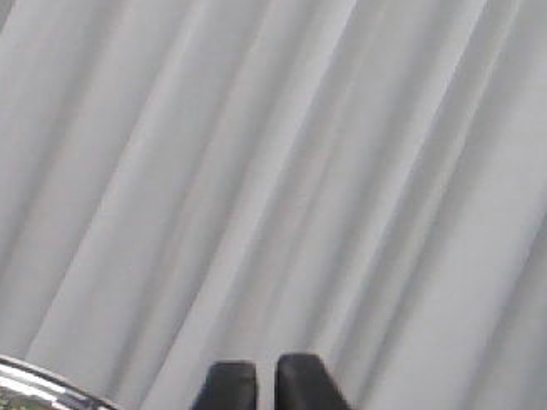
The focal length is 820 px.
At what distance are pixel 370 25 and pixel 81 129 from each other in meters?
0.309

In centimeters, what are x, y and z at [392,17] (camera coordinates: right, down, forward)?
(12.1, -19.1, 84.4)

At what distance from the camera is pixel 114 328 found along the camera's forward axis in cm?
81.5

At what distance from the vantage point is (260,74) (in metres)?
0.838

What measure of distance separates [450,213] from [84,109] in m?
0.393

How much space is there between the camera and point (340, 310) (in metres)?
0.836

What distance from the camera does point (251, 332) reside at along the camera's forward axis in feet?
2.799

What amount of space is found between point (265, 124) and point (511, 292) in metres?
0.316

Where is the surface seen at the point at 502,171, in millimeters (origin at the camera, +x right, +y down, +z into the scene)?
(239, -35, 869)

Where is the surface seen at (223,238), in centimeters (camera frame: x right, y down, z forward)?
(-5.0, 3.3, 82.1)

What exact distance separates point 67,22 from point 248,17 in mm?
175

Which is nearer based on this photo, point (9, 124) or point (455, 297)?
point (9, 124)

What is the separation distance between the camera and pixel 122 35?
32.00 inches

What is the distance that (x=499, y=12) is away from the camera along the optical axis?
0.862 m

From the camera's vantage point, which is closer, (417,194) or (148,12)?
(148,12)

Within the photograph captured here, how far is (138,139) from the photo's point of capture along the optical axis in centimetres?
78.1

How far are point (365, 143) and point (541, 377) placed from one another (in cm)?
32.4

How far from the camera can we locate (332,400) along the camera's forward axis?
101 millimetres

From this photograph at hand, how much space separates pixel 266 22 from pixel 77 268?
12.02 inches

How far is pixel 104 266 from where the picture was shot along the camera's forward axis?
2.614 ft

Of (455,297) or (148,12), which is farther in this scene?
(455,297)
